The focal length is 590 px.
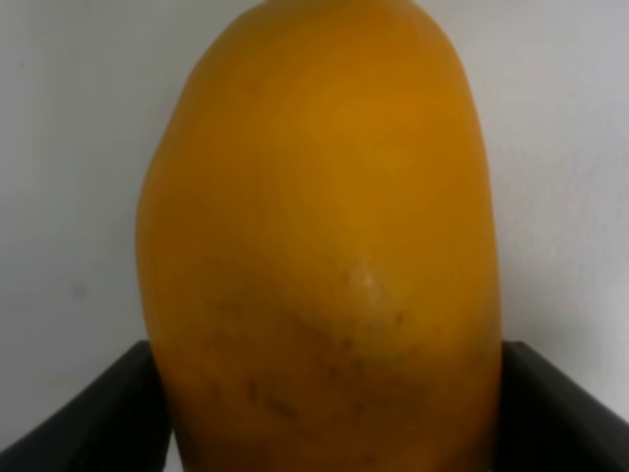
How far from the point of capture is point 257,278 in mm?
84

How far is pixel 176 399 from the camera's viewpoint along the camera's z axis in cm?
9.5

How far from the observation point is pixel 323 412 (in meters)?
0.085

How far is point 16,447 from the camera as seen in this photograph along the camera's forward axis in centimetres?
8.1

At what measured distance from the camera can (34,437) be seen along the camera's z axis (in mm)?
84

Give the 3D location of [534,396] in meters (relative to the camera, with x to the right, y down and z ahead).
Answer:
(0.037, 0.026, 0.099)

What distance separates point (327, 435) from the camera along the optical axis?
0.085m

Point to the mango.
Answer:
[324, 247]

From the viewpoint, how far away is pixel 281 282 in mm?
83

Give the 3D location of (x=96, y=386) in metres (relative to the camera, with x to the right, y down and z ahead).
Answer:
(-0.035, 0.024, 0.097)

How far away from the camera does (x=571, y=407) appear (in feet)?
0.303

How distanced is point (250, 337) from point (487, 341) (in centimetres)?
4.0
